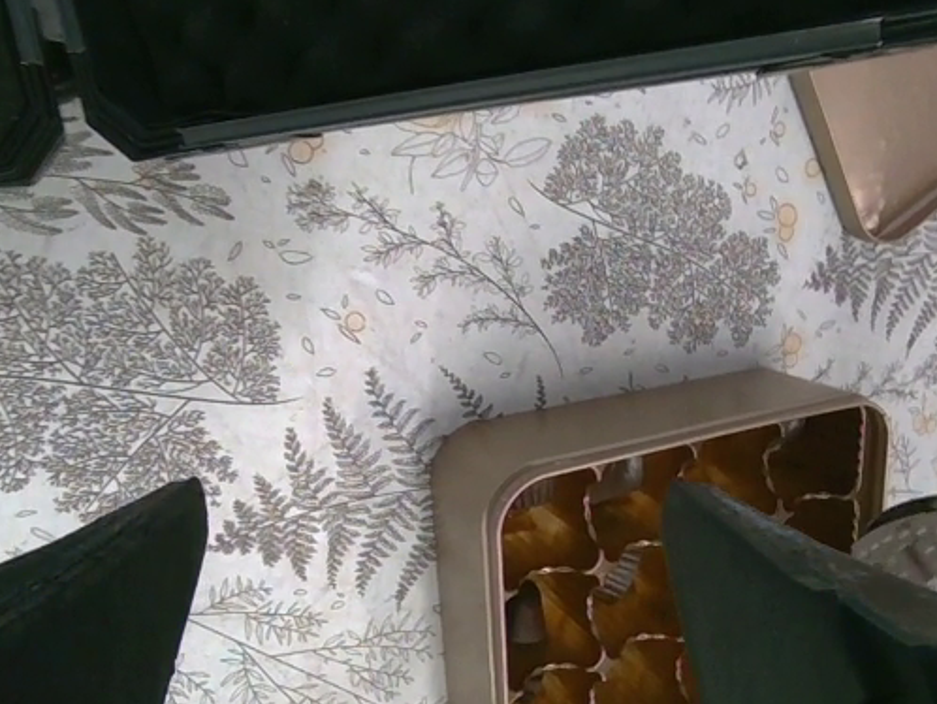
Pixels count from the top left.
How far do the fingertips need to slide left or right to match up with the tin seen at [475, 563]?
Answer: Best guess: 12 mm right.
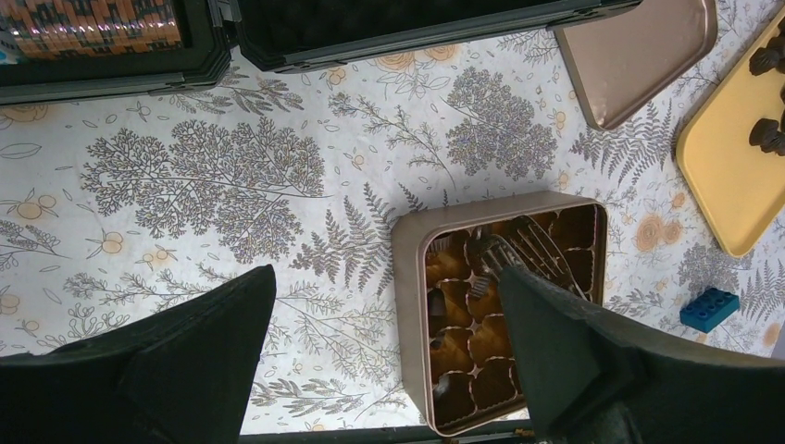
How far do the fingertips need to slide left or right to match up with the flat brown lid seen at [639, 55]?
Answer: Best guess: 247 mm right.
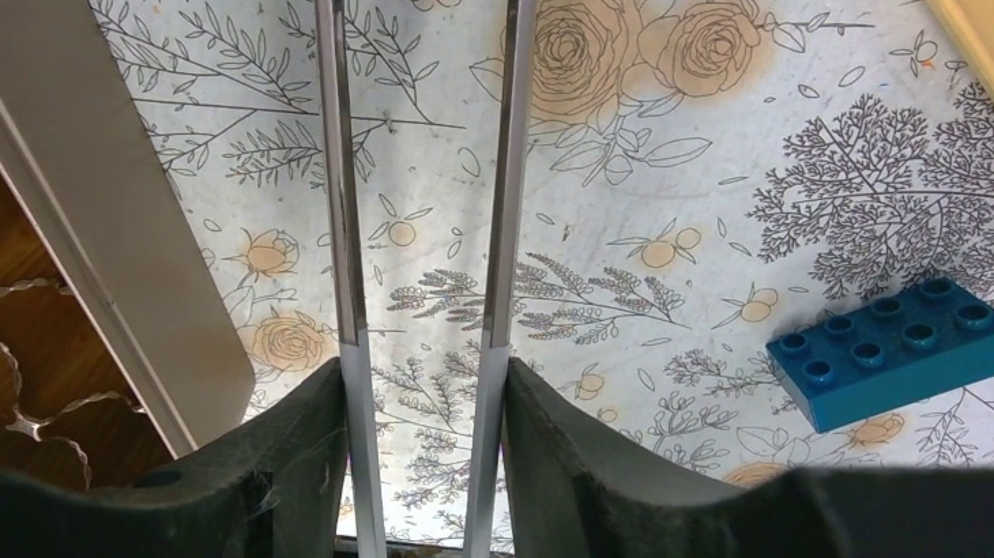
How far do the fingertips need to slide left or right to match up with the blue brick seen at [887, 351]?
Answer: Best guess: 157 mm right.
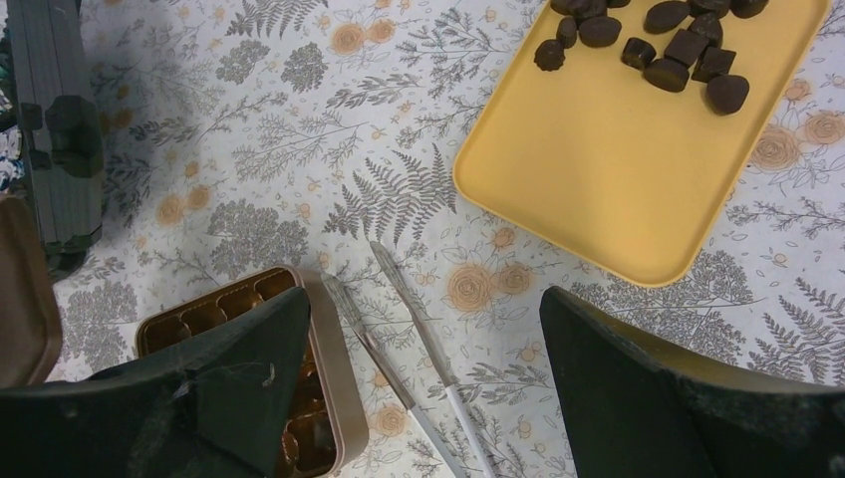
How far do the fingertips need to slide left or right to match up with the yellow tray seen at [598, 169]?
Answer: Best guess: 155 mm right.
